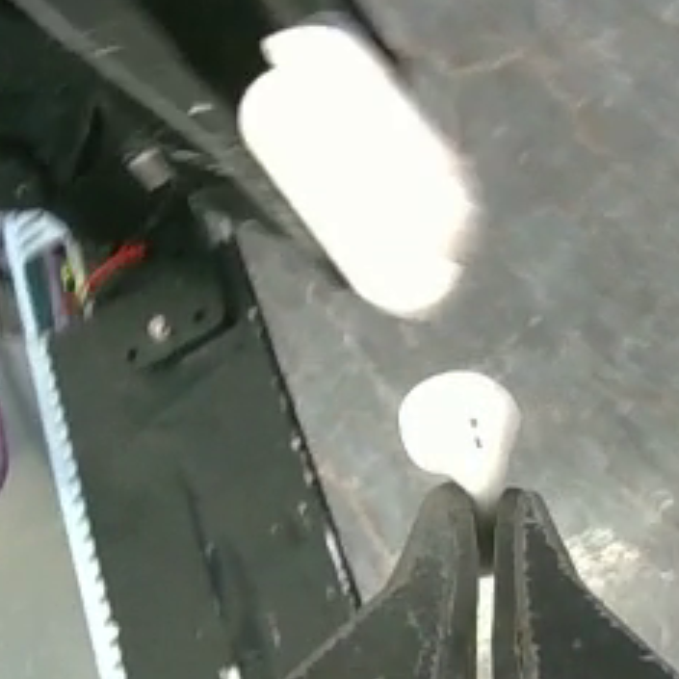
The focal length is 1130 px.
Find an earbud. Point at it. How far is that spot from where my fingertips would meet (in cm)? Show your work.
Where the fingertips would meet: pixel (491, 521), depth ≈ 14.9 cm
Earbud: pixel (457, 420), depth ≈ 14.7 cm
Forward = object depth - fingertip depth = 14.7 - 14.9 = -0.2 cm
Right of the fingertips ≈ -0.4 cm
Down from the fingertips ≈ -1.3 cm
Total distance = sqrt(forward^2 + right^2 + down^2) = sqrt((-0.2)^2 + (-0.4)^2 + (-1.3)^2) = 1.4 cm
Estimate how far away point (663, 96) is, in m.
0.526
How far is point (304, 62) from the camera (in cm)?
25.4
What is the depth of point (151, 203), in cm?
57.6
